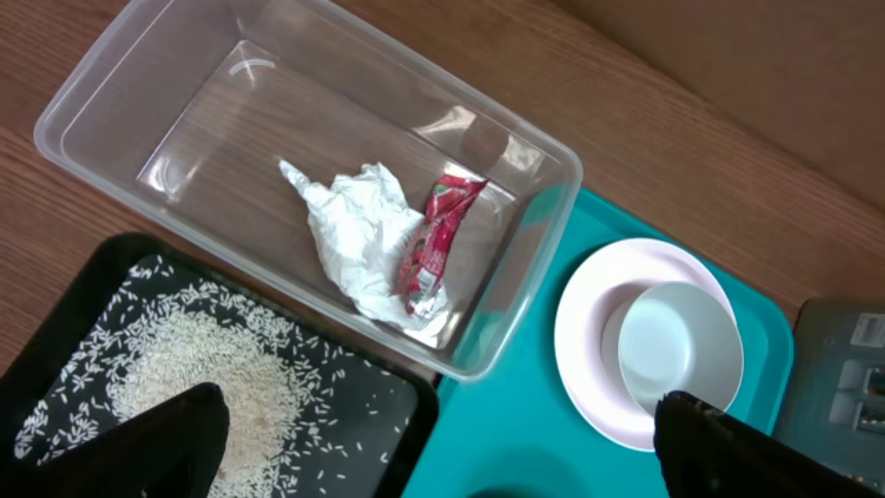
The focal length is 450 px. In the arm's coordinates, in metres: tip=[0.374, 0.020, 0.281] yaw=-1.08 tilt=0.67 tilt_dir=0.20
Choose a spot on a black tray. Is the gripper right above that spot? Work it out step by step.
Black tray: at (80, 309)
Going straight down, the gripper lands at: (364, 353)
Offset right in the picture ~ -0.207 m
Offset up in the picture ~ 0.031 m
Picture right, in the arm's axes = (cos(yaw), sin(yaw)) = (cos(-1.08), sin(-1.08)) = (0.471, -0.882)
Picture up, in the arm's axes = (-sin(yaw), cos(yaw)) = (0.882, 0.471)
Move = offset right * picture right + offset up * picture up = -0.207 * (0.471, -0.882) + 0.031 * (0.882, 0.471) = (-0.070, 0.197) m
New position = tip + move = (0.374, 0.020) + (-0.070, 0.197) = (0.304, 0.217) m
Length of the move = sqrt((-0.070)**2 + 0.197**2) = 0.209 m
Lined up (within 0.02 m)? 0.209 >= 0.02, so no
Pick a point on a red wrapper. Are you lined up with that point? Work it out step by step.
Red wrapper: at (457, 191)
Going straight down, the gripper lands at: (364, 353)
Offset right in the picture ~ 0.075 m
Offset up in the picture ~ 0.140 m
Picture right, in the arm's axes = (cos(yaw), sin(yaw)) = (cos(-1.08), sin(-1.08)) = (0.471, -0.882)
Picture up, in the arm's axes = (-sin(yaw), cos(yaw)) = (0.882, 0.471)
Move = offset right * picture right + offset up * picture up = 0.075 * (0.471, -0.882) + 0.140 * (0.882, 0.471) = (0.159, 0.000) m
New position = tip + move = (0.374, 0.020) + (0.159, 0.000) = (0.533, 0.020) m
Length of the move = sqrt(0.159**2 + 0.000**2) = 0.159 m
Lined up (within 0.02 m)? 0.159 >= 0.02, so no
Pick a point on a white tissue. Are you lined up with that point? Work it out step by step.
White tissue: at (364, 222)
Going straight down, the gripper lands at: (364, 353)
Offset right in the picture ~ -0.006 m
Offset up in the picture ~ 0.101 m
Picture right, in the arm's axes = (cos(yaw), sin(yaw)) = (cos(-1.08), sin(-1.08)) = (0.471, -0.882)
Picture up, in the arm's axes = (-sin(yaw), cos(yaw)) = (0.882, 0.471)
Move = offset right * picture right + offset up * picture up = -0.006 * (0.471, -0.882) + 0.101 * (0.882, 0.471) = (0.086, 0.053) m
New position = tip + move = (0.374, 0.020) + (0.086, 0.053) = (0.460, 0.073) m
Length of the move = sqrt(0.086**2 + 0.053**2) = 0.101 m
Lined up (within 0.02 m)? 0.101 >= 0.02, so no
